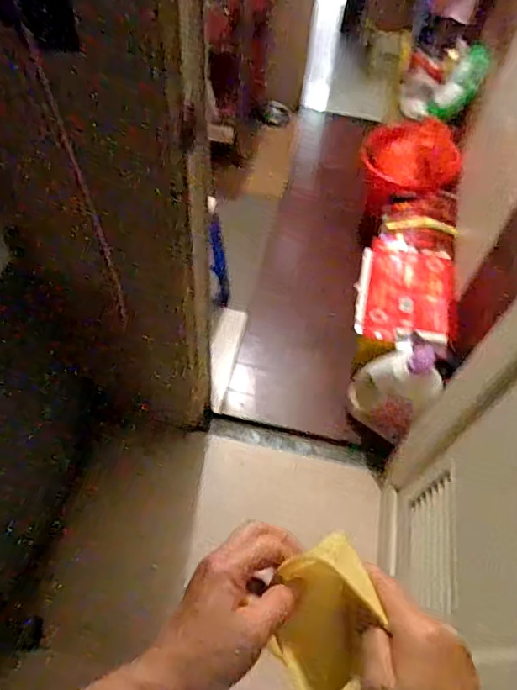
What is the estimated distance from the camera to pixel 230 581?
34.3 cm

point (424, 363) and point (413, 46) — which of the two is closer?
point (424, 363)

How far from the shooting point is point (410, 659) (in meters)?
0.30

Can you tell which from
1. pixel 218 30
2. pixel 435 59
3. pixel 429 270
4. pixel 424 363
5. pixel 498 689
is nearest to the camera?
pixel 498 689

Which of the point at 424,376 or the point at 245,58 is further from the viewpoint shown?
the point at 245,58

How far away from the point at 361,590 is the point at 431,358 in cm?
101.4

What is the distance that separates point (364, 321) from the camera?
141.9cm

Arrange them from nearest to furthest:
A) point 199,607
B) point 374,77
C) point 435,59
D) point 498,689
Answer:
point 199,607, point 498,689, point 435,59, point 374,77

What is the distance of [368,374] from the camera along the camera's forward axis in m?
1.43

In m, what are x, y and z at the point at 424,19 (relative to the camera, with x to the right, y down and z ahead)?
(0.632, -1.235, 1.959)

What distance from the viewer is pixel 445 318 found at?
1.46 m

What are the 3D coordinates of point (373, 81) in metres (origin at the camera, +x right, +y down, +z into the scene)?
(0.575, -1.314, 2.577)

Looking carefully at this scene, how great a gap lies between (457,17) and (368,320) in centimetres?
126.7

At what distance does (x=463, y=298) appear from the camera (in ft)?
4.85

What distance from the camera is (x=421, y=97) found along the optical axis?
6.575 ft

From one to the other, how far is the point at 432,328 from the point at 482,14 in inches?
47.16

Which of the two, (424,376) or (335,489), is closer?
(424,376)

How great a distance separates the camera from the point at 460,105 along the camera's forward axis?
1916mm

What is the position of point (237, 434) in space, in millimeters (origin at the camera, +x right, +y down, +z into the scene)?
(-63, 269, 1559)

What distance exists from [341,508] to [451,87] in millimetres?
1559

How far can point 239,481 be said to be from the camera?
1502 mm

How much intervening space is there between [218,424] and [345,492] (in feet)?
1.39

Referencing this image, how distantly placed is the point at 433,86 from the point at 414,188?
59.6cm
